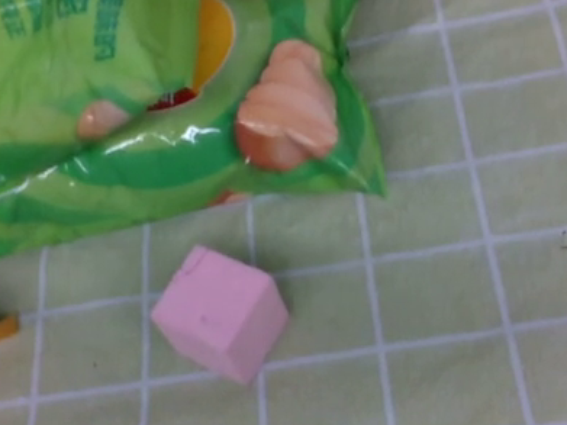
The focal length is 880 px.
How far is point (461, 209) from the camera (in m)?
0.36
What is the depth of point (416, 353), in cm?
33.4
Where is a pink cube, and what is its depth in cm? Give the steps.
Location: (221, 314)
Edge pixels: (170, 282), (274, 343)
Size in pixels = √((274 − 170)² + (343 − 282)²) = 121 px
Real size ≈ 4.8 cm
Distance from the camera = focal length × real size / size in pixels = 880 × 4.8 / 121 = 34.9 cm
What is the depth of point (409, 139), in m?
0.38
